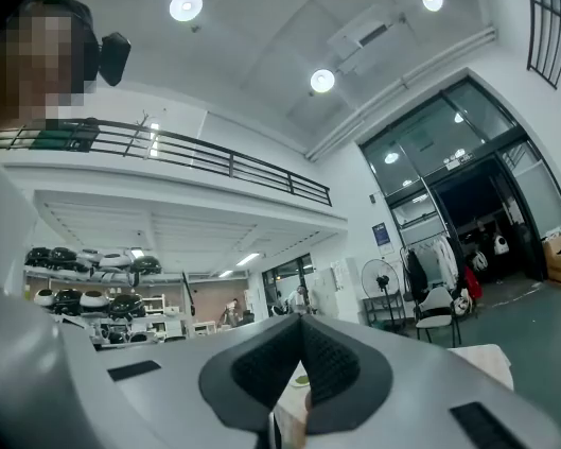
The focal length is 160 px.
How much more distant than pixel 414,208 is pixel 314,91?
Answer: roughly 0.88 meters
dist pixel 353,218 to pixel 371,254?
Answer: roughly 1.07 meters
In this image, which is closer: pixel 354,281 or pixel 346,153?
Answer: pixel 354,281
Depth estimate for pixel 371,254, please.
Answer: roughly 3.45 meters
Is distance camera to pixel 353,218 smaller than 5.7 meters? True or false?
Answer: true
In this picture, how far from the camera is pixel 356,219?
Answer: roughly 3.91 meters
